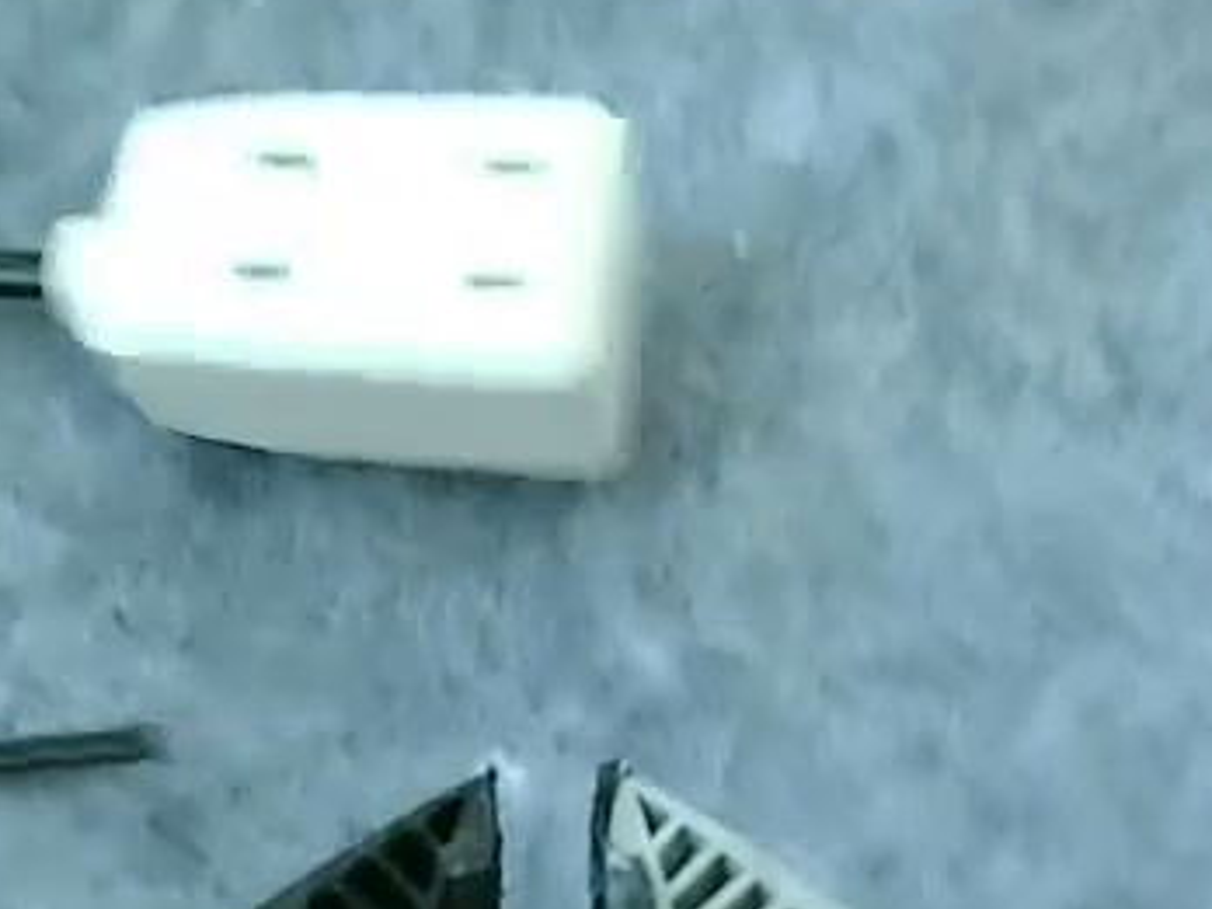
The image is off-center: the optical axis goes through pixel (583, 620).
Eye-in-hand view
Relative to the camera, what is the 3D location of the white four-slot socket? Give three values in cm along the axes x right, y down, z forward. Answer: (-2.0, -3.0, 14.4)
